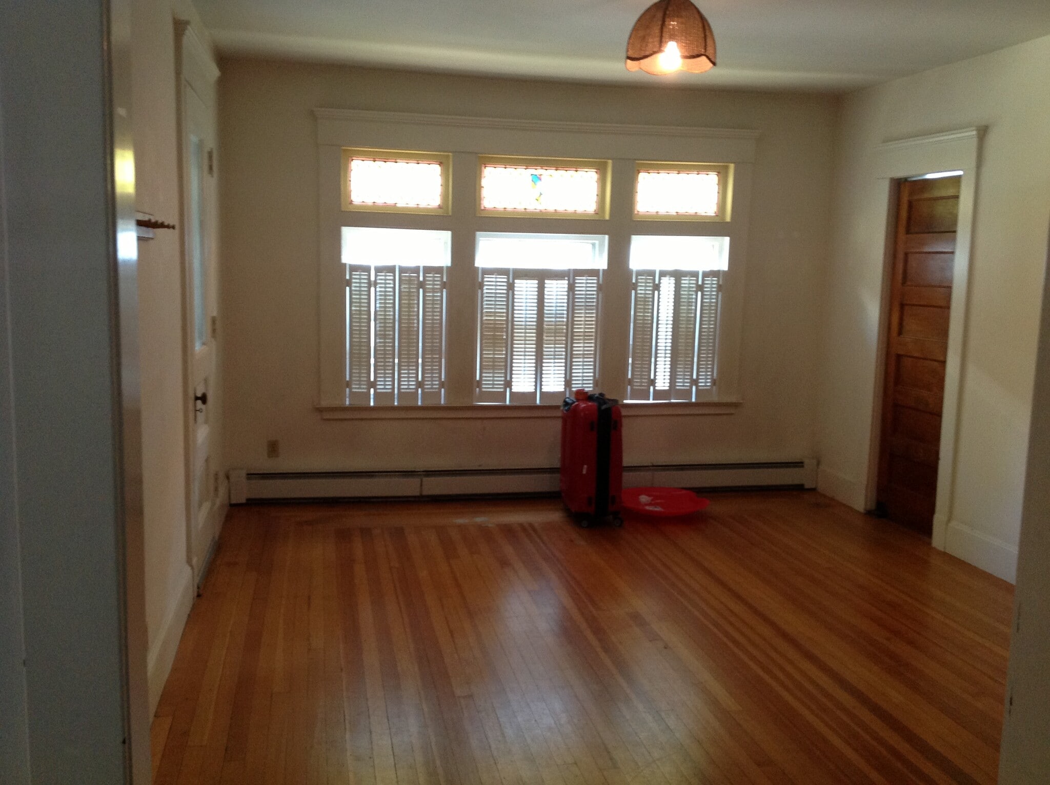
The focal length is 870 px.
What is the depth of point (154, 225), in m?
2.715
